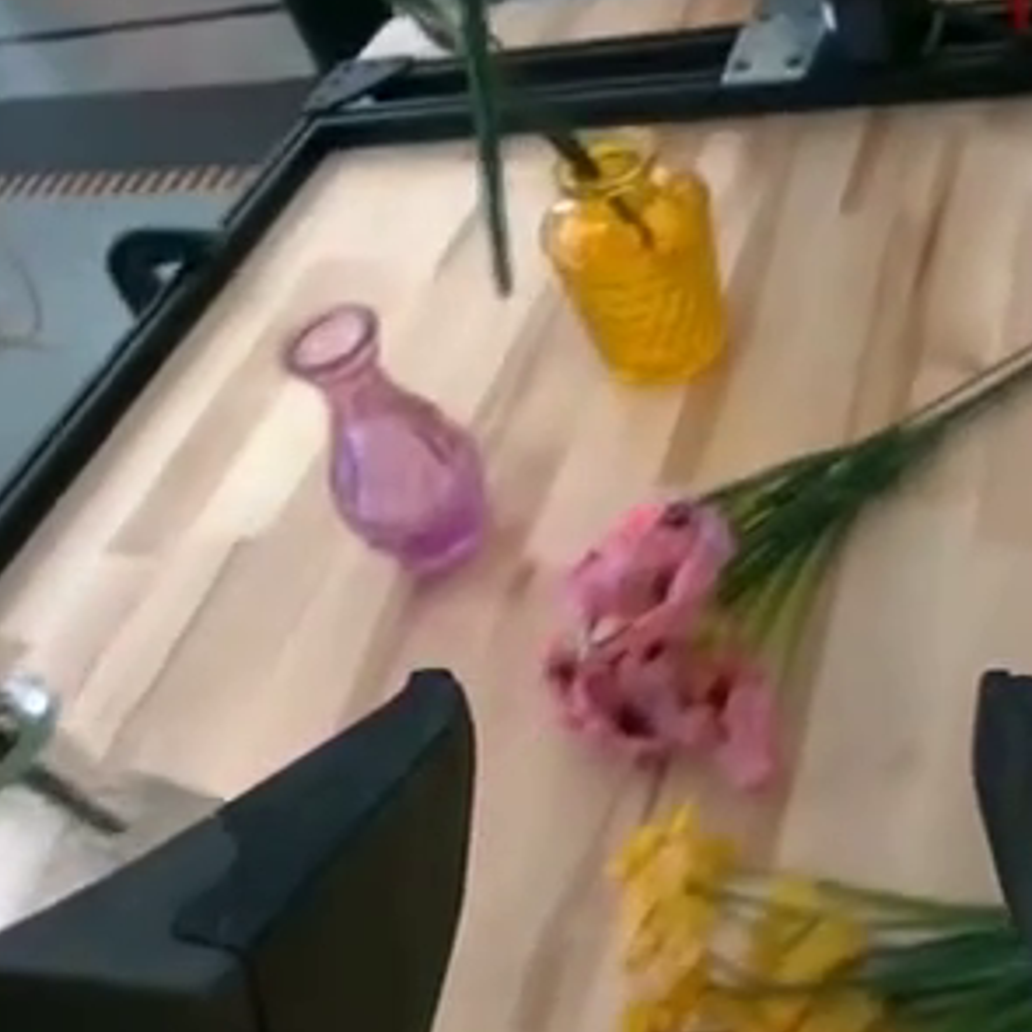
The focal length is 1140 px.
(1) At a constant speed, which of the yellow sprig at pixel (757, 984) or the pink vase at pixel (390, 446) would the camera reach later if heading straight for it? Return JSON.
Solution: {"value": "the pink vase"}
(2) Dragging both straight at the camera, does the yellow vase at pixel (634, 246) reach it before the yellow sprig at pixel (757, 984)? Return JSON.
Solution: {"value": "no"}
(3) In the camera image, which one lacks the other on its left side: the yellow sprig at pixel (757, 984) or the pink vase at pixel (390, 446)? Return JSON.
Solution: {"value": "the pink vase"}
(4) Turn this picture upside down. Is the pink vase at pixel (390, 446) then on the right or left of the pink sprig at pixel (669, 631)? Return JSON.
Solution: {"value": "right"}
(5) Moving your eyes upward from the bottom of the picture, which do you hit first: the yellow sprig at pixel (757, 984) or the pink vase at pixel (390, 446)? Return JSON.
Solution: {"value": "the yellow sprig"}
